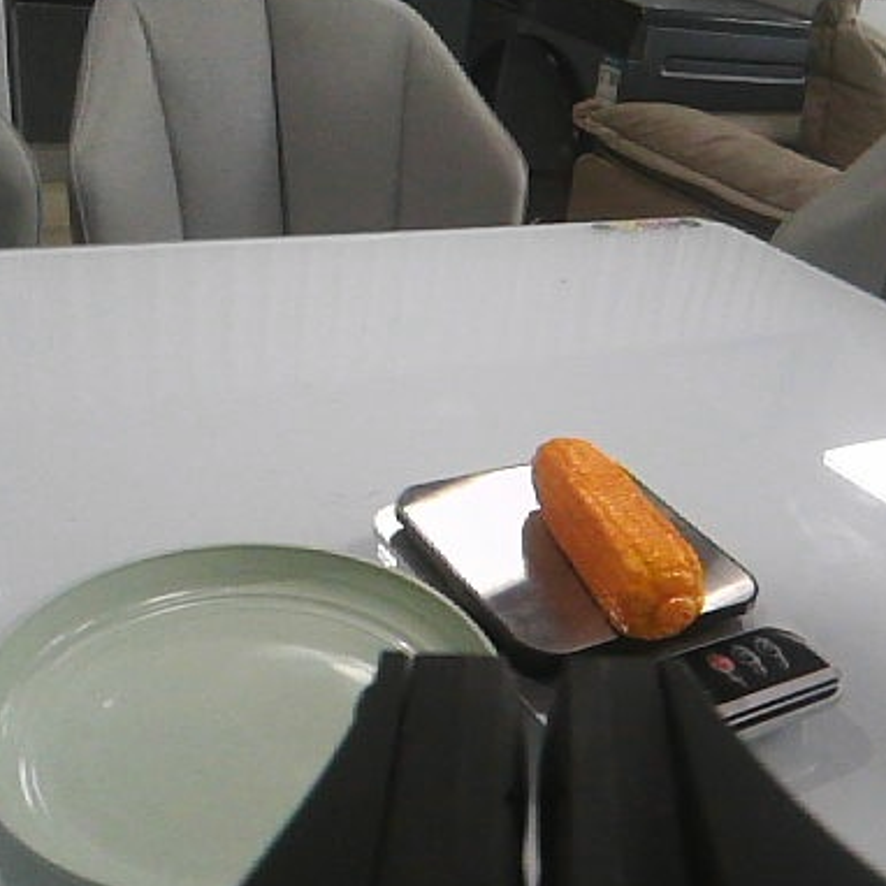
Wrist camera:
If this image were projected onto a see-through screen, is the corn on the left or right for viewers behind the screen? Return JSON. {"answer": "left"}
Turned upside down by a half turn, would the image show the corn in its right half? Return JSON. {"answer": "no"}
